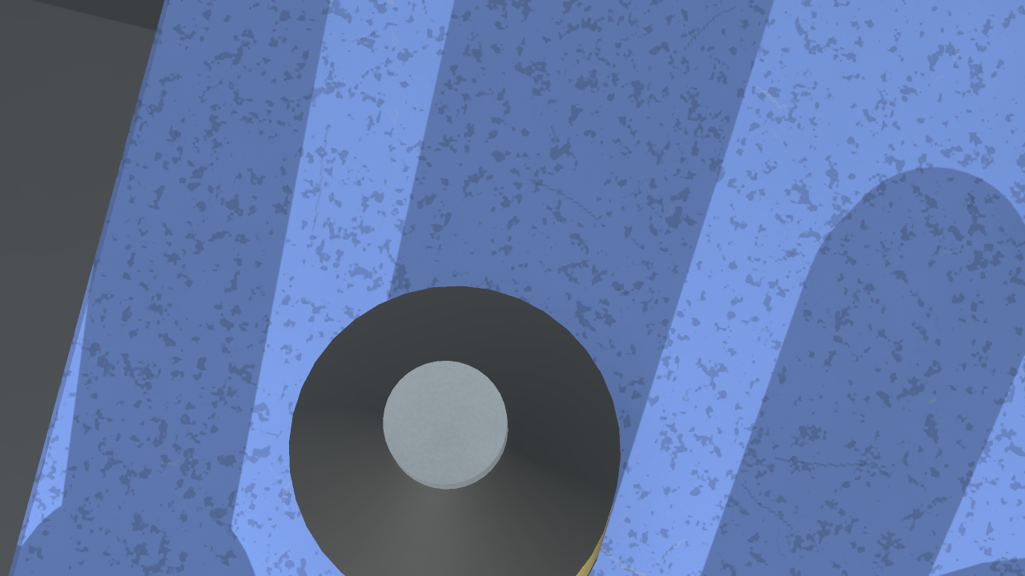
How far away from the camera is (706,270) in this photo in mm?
1119

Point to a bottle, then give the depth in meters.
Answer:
(456,442), 0.800 meters

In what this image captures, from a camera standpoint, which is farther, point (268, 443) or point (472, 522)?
point (268, 443)

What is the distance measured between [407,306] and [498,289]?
24.5 centimetres

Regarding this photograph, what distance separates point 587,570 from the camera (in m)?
1.02

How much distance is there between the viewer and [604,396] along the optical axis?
87.6 cm

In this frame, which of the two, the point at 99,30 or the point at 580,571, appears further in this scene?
the point at 99,30

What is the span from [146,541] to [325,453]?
265mm

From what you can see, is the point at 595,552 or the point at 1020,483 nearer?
the point at 595,552

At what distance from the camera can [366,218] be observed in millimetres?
1122

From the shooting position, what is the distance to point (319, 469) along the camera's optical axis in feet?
2.83

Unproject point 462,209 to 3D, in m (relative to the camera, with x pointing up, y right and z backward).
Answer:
(0.027, -0.017, -1.122)

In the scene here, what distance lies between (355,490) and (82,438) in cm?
28.7

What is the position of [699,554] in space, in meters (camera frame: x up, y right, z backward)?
(-0.089, 0.062, -1.106)

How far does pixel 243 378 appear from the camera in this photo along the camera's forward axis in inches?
43.92

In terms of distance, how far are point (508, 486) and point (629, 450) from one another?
0.926 feet

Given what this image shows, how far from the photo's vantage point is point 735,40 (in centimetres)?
112.9

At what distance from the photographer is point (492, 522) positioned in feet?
2.75
